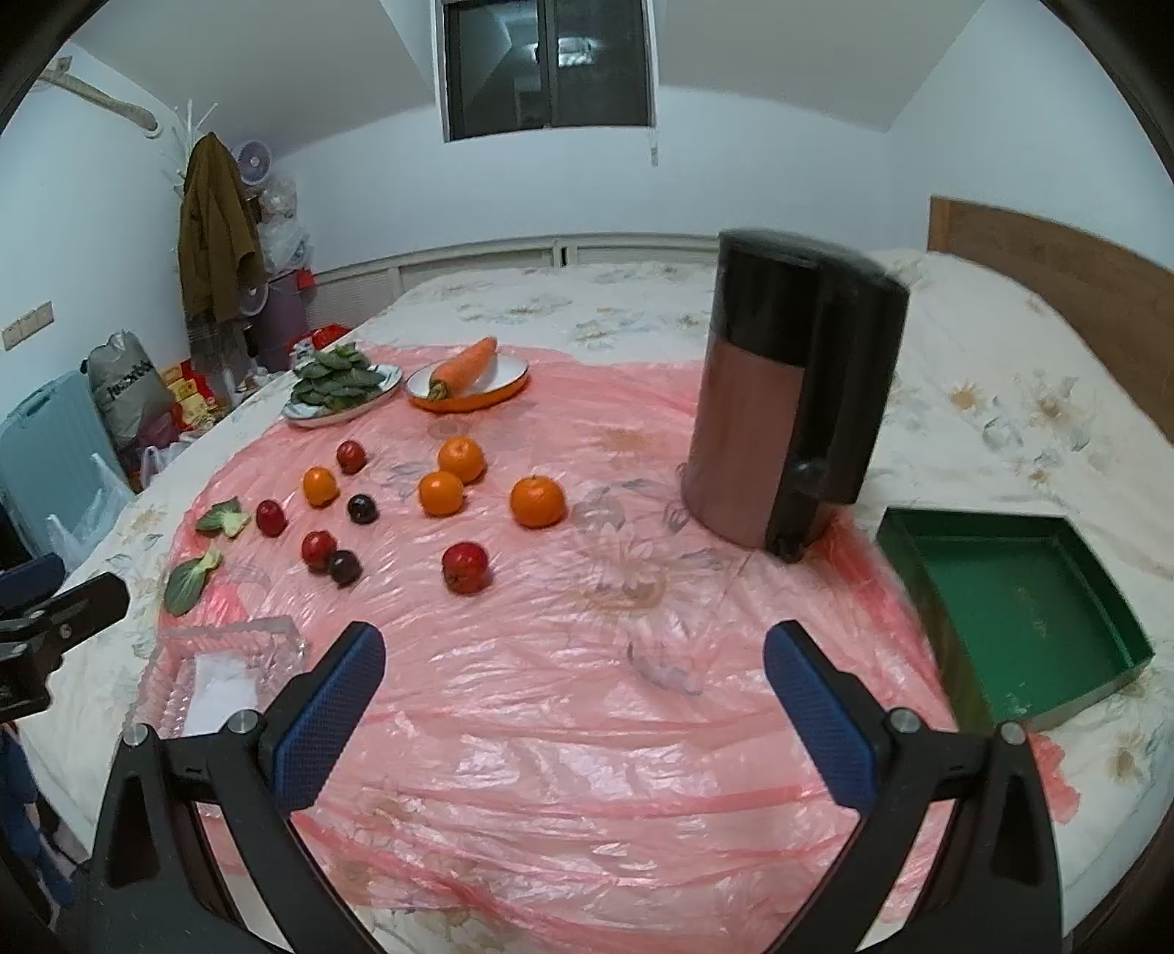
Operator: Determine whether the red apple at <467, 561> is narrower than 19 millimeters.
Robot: no
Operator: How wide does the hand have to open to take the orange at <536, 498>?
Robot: About 43 millimeters.
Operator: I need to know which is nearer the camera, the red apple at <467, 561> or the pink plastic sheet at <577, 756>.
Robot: Pretty sure it's the pink plastic sheet.
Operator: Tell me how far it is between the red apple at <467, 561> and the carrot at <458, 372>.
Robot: Looks like 335 millimeters.
